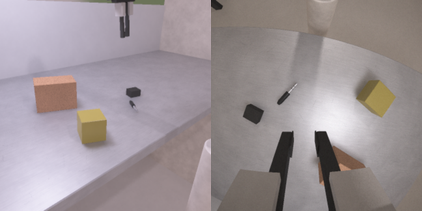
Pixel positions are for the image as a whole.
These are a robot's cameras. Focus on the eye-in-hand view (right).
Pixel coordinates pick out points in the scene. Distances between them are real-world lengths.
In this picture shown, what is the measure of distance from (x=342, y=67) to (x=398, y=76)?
6.34 inches

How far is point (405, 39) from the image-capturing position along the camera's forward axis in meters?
1.19

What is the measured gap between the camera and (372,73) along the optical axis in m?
0.31

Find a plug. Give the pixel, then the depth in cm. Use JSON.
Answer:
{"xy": [286, 94], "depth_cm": 29.4}

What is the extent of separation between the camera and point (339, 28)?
1.16 m

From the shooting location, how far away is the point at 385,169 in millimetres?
354

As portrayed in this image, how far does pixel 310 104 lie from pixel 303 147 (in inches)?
4.48

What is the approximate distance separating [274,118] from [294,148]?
0.09 meters

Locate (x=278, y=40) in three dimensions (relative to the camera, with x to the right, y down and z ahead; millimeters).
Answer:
(-89, -157, 285)

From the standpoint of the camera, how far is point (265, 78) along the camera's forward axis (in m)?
0.30

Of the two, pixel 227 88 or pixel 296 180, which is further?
pixel 296 180

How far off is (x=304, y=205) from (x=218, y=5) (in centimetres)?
197.3

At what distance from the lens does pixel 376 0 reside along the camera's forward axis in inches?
43.62

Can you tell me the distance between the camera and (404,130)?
1.101 ft

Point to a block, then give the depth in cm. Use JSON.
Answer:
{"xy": [376, 97], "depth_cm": 25.8}

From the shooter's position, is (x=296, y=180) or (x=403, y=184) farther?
(x=403, y=184)

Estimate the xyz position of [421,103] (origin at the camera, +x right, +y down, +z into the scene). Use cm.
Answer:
(32.4, -0.7, 32.5)

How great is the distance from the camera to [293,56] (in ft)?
0.96

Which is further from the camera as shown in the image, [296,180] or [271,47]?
[296,180]
